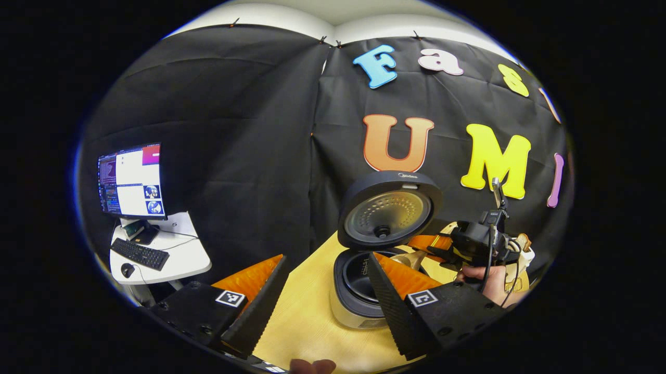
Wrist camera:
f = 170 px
What is the depth value of the surface at (237, 239)? No need to be exact.
=> 751 mm
From the camera, how far is the surface at (390, 93)? No need to be exact.
=> 626 mm
How far do you reckon the surface at (309, 85) is from the surface at (276, 216)? No need to be exact.
=> 859 mm
